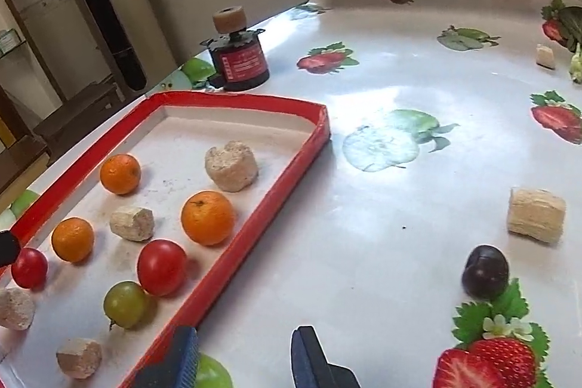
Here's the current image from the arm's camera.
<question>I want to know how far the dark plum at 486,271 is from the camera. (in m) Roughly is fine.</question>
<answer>approximately 0.15 m</answer>
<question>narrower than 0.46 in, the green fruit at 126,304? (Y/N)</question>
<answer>N</answer>
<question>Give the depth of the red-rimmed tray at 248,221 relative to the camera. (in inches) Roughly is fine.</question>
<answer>approximately 8 in</answer>
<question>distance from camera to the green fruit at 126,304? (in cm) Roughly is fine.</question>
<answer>approximately 21 cm</answer>
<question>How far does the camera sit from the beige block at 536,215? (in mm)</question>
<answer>approximately 158 mm</answer>
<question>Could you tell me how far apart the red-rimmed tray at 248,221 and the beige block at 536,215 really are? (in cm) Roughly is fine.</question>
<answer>approximately 17 cm</answer>
